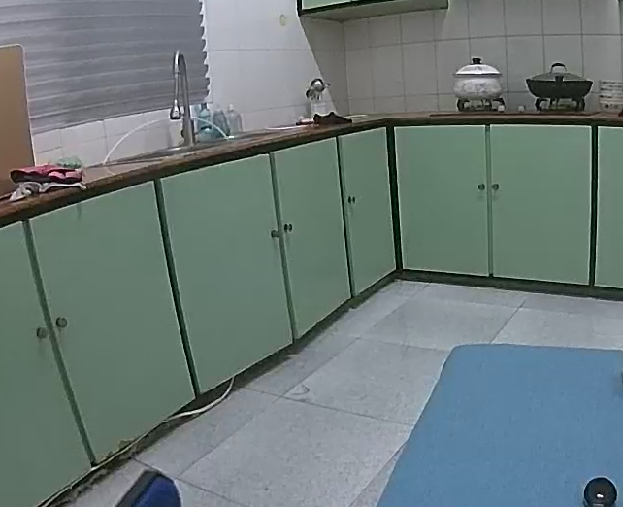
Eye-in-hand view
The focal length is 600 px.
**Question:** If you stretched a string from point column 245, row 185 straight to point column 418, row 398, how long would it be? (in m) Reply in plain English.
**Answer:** The vector from point column 245, row 185 to point column 418, row 398 has a length of 0.88 meters.

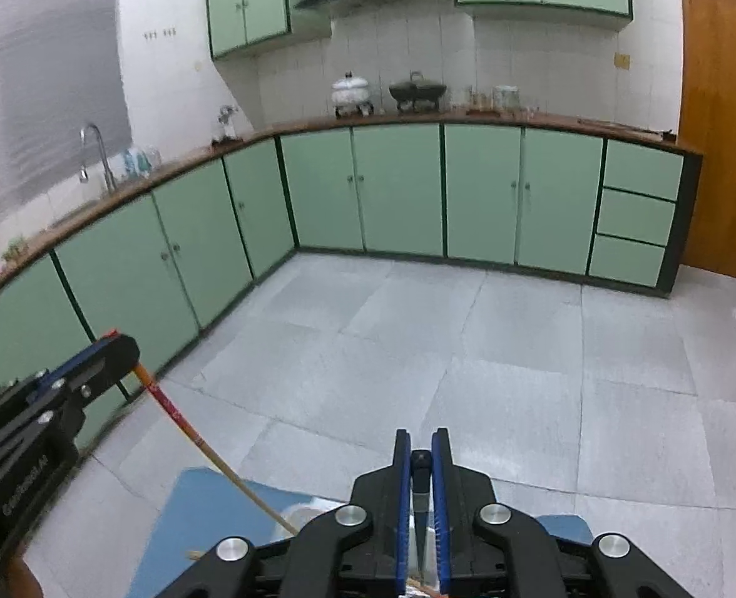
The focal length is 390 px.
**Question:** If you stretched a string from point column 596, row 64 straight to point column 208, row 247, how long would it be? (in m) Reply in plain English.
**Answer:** The vector from point column 596, row 64 to point column 208, row 247 has a length of 2.20 meters.

